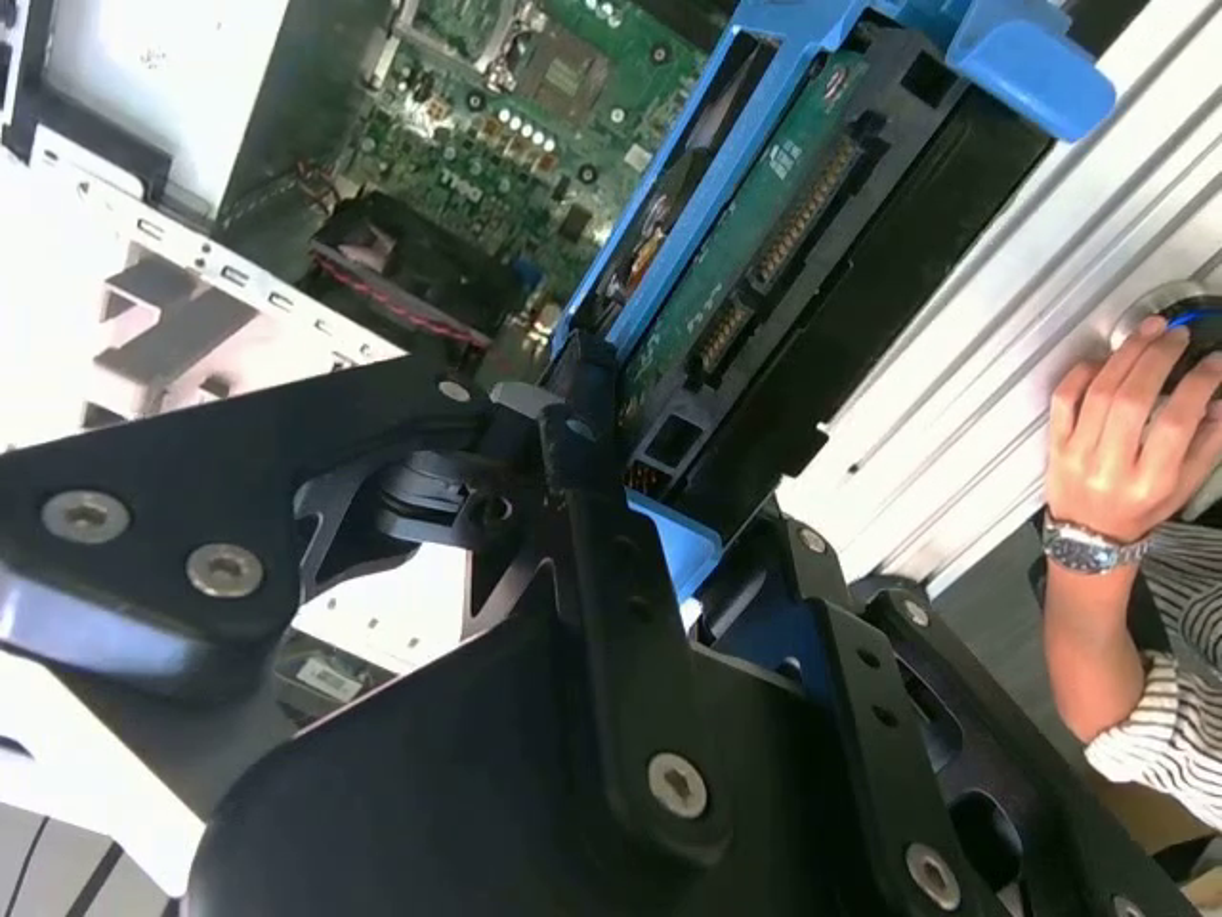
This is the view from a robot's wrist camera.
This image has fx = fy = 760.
Input: Would a ruler show the square chip located at (566,71) as wider than 82 mm?
Output: No.
Input: How far does the camera sit from the square chip located at (566,71)?
Output: 416 mm.
